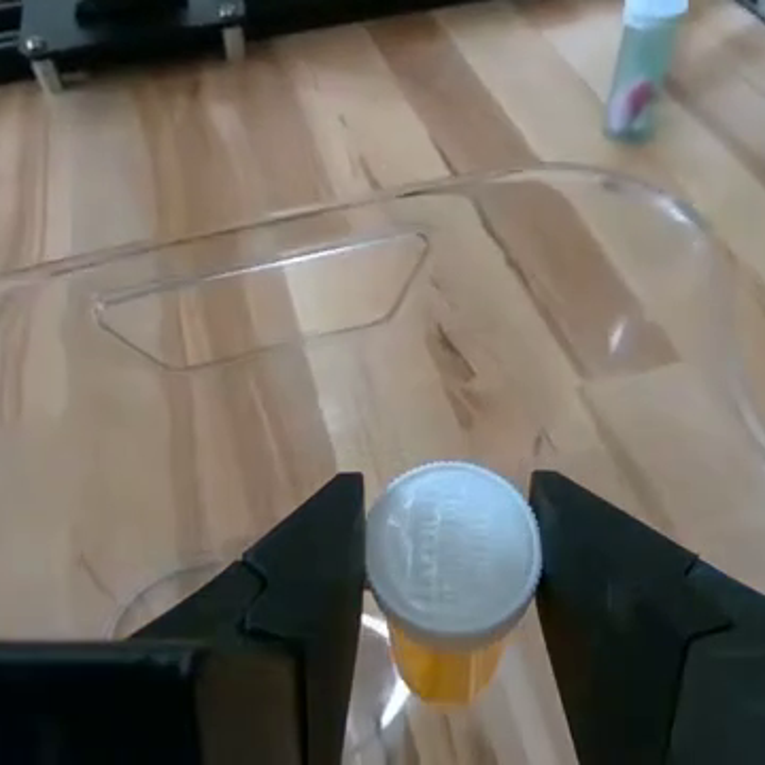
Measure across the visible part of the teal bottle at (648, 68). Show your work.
Real size ≈ 2.5 cm
Opposite edges: (616, 63), (668, 72)
Apparent size = √((668 − 616)² + (72 − 63)²) = 53 px
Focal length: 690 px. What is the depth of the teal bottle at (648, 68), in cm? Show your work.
Depth = focal length × real size ÷ apparent size = 690 × 2.5 ÷ 53 = 32.5 cm
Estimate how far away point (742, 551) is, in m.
0.207
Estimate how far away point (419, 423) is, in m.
0.236
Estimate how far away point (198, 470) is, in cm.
22.8
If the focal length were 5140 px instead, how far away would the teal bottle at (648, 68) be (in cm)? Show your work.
Depth = focal length × real size ÷ apparent size = 5140 × 2.5 ÷ 53 = 242.5 cm
